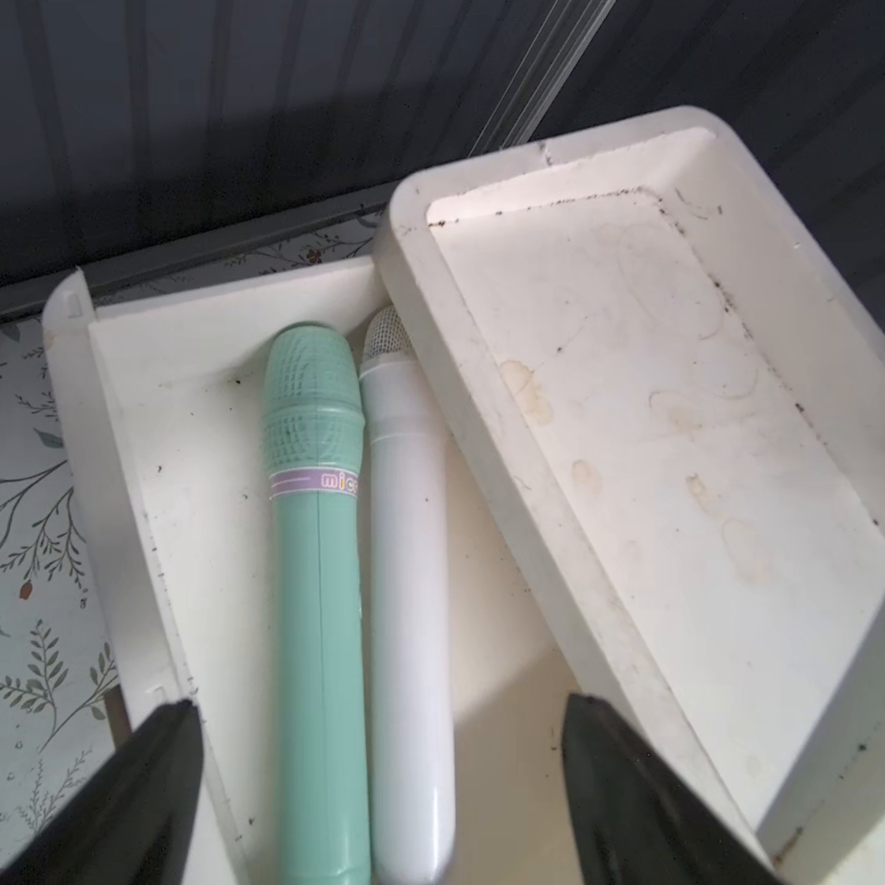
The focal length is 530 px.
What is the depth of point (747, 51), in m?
0.44
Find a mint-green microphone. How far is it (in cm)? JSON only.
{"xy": [316, 421], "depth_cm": 19.4}
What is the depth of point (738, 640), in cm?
19.1
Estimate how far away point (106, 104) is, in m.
0.35
